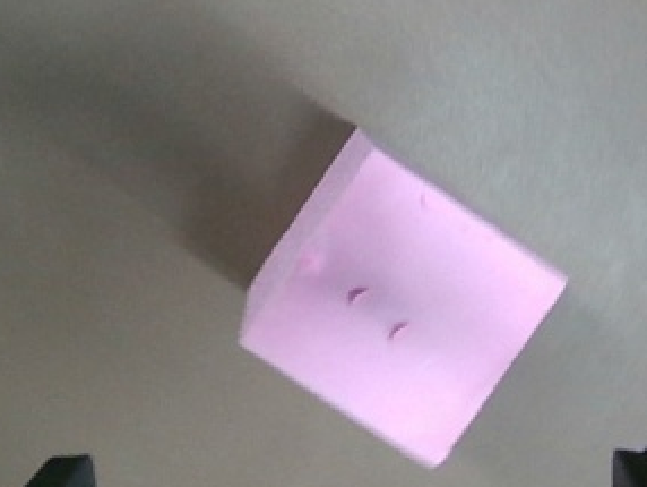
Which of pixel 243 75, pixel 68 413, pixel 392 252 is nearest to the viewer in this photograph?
pixel 392 252

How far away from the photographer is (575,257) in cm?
27.6

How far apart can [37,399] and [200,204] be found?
0.259 ft

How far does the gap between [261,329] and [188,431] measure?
0.080 meters

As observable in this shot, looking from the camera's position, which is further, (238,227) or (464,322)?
(238,227)

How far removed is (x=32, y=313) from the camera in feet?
0.926

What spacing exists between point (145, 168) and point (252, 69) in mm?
44

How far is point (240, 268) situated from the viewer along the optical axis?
279 mm

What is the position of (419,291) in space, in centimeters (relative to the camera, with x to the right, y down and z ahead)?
(2.4, 1.2, 22.1)

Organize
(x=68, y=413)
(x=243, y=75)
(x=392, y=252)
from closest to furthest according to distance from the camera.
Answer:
(x=392, y=252), (x=243, y=75), (x=68, y=413)

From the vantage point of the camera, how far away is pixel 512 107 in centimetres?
26.7

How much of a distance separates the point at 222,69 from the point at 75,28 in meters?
0.045

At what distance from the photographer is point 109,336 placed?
28.3 cm

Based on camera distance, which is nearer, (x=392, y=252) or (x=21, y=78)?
(x=392, y=252)

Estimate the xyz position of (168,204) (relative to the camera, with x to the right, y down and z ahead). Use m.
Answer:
(-0.047, -0.012, 0.275)

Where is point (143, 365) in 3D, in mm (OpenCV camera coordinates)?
(-55, 37, 285)

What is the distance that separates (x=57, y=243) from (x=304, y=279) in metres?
0.096

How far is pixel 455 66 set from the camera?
265 millimetres

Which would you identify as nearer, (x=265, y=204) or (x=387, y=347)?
(x=387, y=347)

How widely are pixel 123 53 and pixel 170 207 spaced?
0.049m

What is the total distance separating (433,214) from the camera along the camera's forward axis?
21.7cm

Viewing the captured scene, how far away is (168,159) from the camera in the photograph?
27.2cm

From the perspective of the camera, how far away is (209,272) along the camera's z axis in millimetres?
279
